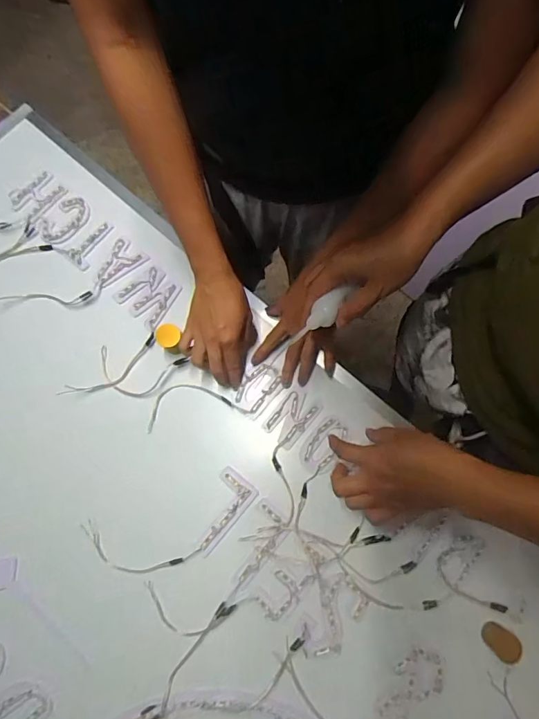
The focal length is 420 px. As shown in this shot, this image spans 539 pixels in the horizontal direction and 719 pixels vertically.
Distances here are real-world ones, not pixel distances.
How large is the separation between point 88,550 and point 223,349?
0.33 meters

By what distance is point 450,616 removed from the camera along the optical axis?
0.51 metres

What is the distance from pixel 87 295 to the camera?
2.117ft

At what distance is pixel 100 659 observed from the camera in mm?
536

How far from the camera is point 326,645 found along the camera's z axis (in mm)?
516

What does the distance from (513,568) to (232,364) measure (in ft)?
1.49

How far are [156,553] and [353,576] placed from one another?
26.2 cm

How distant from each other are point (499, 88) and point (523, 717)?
0.71 m

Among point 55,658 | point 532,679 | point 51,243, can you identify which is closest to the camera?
point 532,679

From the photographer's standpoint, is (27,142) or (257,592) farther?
(27,142)

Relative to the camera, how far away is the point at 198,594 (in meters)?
0.54

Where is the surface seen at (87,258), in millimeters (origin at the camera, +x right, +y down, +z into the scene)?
(-271, -150, 661)

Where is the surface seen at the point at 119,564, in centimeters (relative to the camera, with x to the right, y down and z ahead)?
(-19.3, 26.9, 55.6)

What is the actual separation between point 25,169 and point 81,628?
2.201 feet

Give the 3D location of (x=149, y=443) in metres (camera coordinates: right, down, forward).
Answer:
(-0.167, 0.122, 0.607)

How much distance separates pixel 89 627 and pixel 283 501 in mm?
291

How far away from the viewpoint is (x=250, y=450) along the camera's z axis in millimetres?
584

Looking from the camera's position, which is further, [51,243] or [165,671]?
[51,243]

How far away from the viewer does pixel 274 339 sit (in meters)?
0.59

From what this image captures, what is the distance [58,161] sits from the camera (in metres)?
0.70

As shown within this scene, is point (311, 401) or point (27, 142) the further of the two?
point (27, 142)

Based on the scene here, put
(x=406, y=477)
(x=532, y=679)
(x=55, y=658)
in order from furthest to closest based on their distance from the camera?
1. (x=55, y=658)
2. (x=532, y=679)
3. (x=406, y=477)

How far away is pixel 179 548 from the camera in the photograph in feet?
1.84
